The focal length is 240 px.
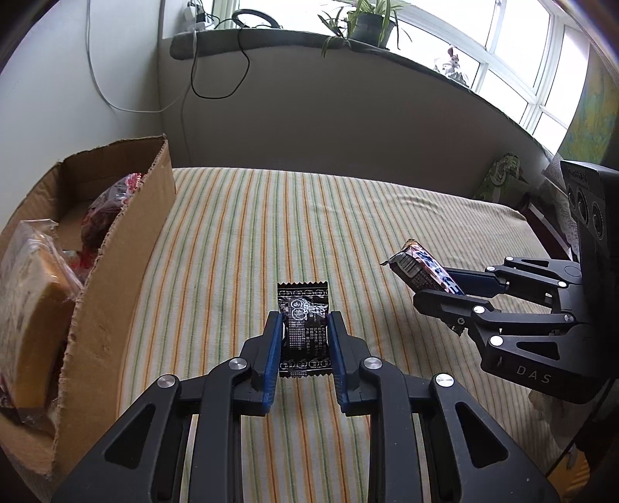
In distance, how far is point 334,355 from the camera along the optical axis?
0.090 metres

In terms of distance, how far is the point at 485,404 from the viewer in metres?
0.116

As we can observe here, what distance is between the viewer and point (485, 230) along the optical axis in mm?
262

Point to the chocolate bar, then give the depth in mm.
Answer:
(420,267), 140 mm

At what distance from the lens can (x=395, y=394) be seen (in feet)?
0.200

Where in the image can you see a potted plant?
(367, 23)

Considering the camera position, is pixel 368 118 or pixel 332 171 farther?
pixel 332 171

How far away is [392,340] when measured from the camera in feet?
0.492

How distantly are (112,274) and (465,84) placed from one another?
905 millimetres

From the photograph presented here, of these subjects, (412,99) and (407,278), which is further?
(412,99)

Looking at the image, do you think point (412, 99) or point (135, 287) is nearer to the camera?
point (135, 287)

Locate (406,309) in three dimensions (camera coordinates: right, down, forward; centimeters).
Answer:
(7.8, 4.0, 16.8)

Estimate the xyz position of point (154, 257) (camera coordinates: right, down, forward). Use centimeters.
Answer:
(-11.7, 0.0, 16.0)

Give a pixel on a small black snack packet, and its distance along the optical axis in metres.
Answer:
[304,332], 0.112 metres

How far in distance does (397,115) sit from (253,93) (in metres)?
0.385

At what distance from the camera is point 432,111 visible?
520mm

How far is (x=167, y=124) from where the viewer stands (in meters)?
0.488

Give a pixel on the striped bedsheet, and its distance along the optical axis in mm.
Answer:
(271, 232), 195 mm

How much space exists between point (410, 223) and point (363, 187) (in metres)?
0.069

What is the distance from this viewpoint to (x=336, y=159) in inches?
24.98

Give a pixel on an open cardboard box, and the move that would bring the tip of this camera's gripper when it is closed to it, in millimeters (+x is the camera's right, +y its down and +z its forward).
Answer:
(116, 279), offset (-104, -22, -29)

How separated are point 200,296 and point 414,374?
15.4 centimetres
